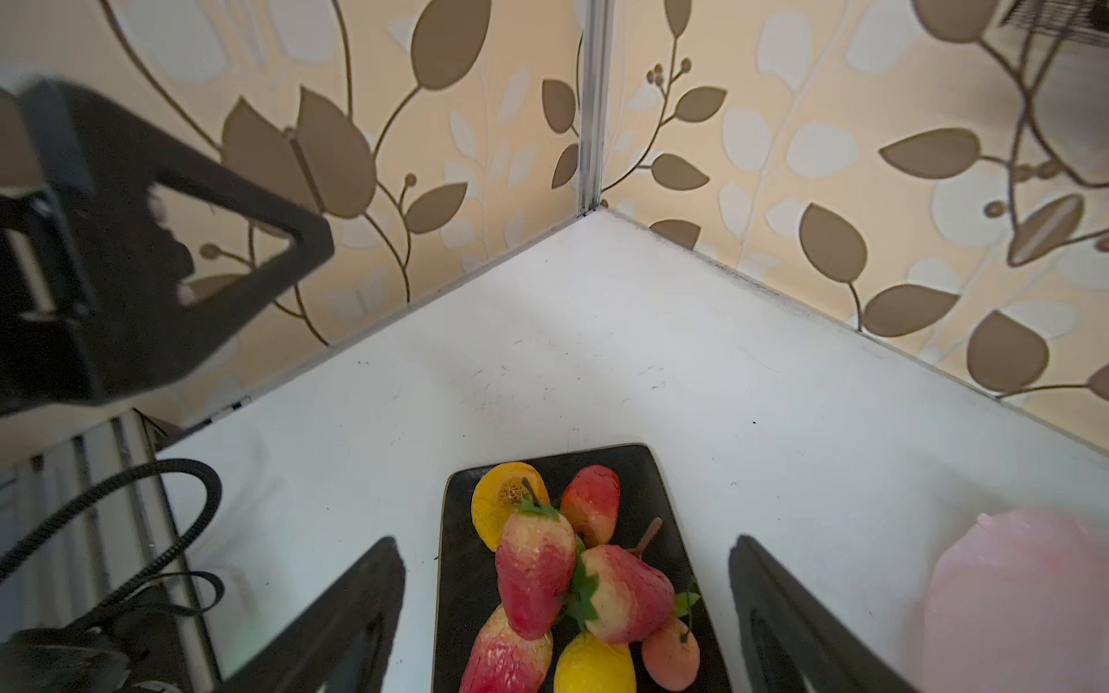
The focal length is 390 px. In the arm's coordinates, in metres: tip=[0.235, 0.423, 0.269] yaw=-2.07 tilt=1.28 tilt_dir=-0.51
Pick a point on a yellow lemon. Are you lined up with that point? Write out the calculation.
Yellow lemon: at (593, 665)
Spot straight below the gripper: below the picture
Error right in the picture ≈ 0.026 m
Error up in the picture ≈ 0.009 m
Picture right, in the arm's axes = (cos(yaw), sin(yaw)) = (cos(-2.07), sin(-2.07)) = (-0.479, -0.878)
Picture up, in the arm's axes = (-sin(yaw), cos(yaw)) = (0.878, -0.479)
Move = error right × picture right + error up × picture up = 0.026 × (-0.479, -0.878) + 0.009 × (0.878, -0.479) = (-0.005, -0.027) m
Goal = tip + move = (0.235, 0.423) + (-0.005, -0.027) = (0.230, 0.396) m
Length of the move = √((-0.005)² + (-0.027)²) = 0.027 m
Lined up (within 0.02 m)? 0.027 ≥ 0.02, so no
